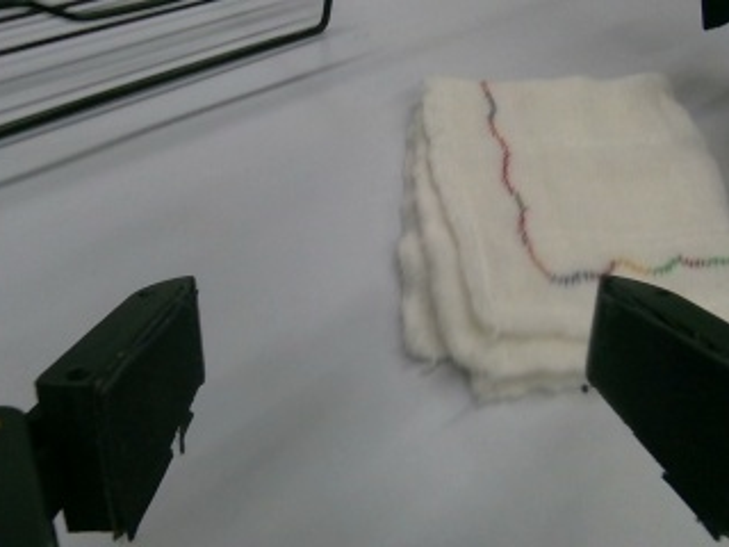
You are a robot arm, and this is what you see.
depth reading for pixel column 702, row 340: 2.9 in
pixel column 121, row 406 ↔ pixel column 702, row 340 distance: 3.2 in
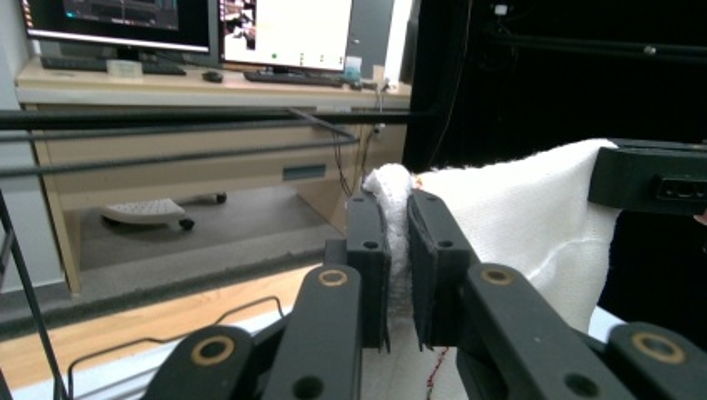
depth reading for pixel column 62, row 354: 15.2 in
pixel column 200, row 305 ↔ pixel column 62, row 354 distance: 5.7 in
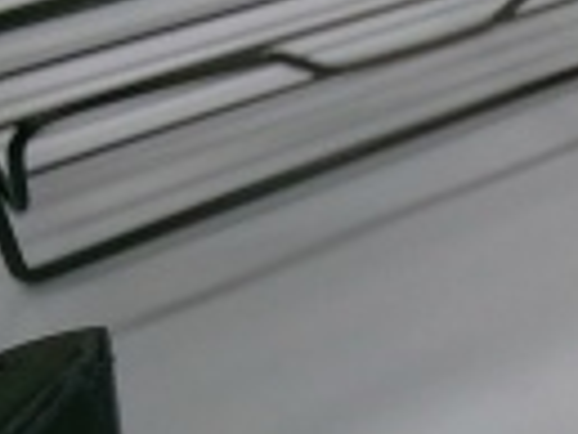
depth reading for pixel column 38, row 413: 3.2 in
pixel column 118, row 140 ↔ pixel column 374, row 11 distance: 4.0 in
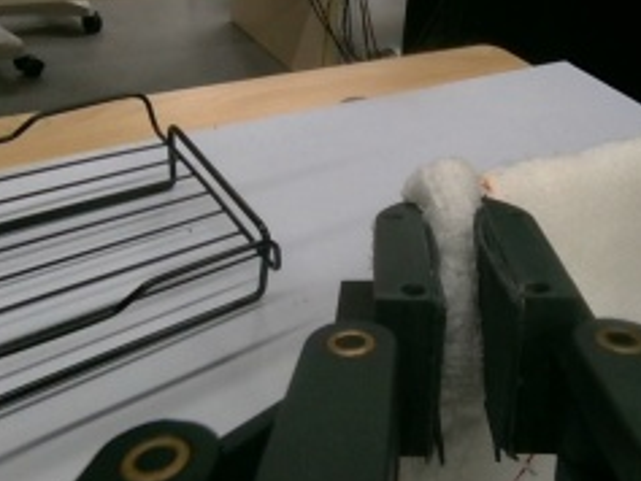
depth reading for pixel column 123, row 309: 11.6 in
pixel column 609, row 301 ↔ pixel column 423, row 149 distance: 13.3 in
